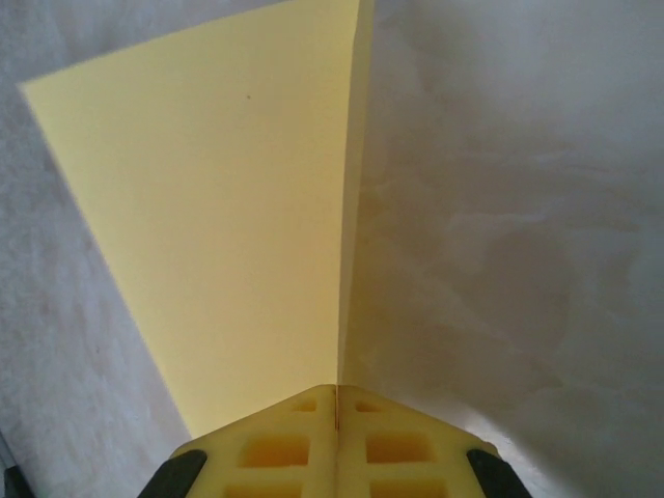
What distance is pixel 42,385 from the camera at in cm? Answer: about 34.9 cm
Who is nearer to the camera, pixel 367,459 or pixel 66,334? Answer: pixel 367,459
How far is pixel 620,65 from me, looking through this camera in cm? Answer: about 7.5 cm
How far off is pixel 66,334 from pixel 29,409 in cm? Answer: about 15.4 cm
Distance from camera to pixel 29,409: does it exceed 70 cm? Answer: no
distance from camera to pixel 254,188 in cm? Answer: about 14.5 cm
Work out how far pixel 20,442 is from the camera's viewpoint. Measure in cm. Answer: about 41.3 cm
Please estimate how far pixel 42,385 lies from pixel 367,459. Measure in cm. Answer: about 39.0 cm
